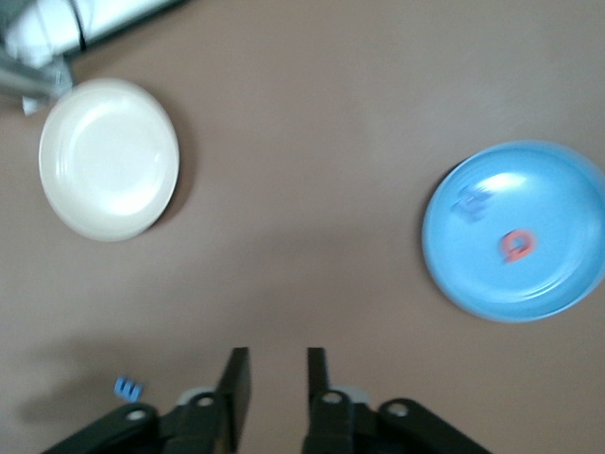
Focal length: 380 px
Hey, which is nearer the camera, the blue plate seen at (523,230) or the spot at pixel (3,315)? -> the blue plate seen at (523,230)
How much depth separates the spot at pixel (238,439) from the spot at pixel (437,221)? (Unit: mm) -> 307 millimetres
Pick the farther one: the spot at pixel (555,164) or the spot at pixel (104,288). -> the spot at pixel (104,288)
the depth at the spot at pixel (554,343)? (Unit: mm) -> 447 millimetres
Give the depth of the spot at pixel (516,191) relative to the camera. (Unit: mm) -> 433 millimetres
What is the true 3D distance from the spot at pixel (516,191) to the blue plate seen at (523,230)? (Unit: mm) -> 46 millimetres
